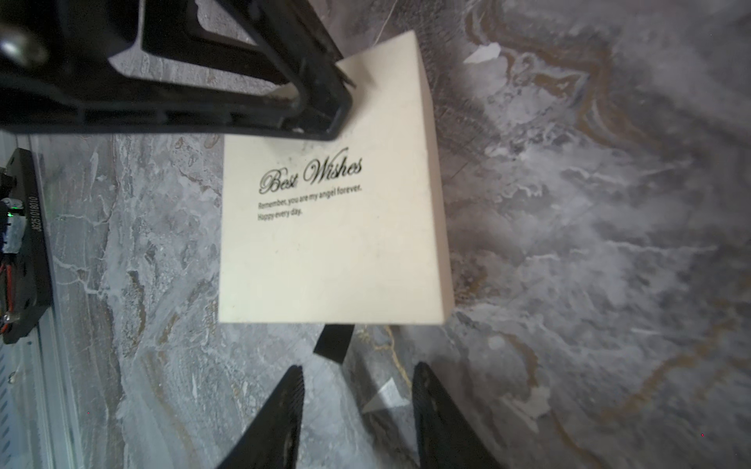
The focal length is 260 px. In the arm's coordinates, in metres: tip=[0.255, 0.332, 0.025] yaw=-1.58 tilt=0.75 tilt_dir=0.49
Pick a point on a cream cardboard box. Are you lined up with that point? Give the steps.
Cream cardboard box: pixel (335, 245)
Where the gripper would land if lowered vertically: (373, 372)
Error right in the image ≈ -0.002 m
Error up in the image ≈ 0.044 m
Image right, in the arm's axes = (cos(yaw), sin(yaw)) = (cos(-1.58), sin(-1.58)) = (-0.009, -1.000)
Image up, in the arm's axes = (-sin(yaw), cos(yaw)) = (1.000, -0.009)
Move = error right · image right + error up · image up = -0.002 · (-0.009, -1.000) + 0.044 · (1.000, -0.009) = (0.044, 0.002) m
Goal = tip + move = (0.255, 0.332) + (0.044, 0.002) = (0.299, 0.334) m
Length of the move = √(0.044² + 0.002²) = 0.044 m
Lined up (within 0.02 m)? 0.044 ≥ 0.02, so no
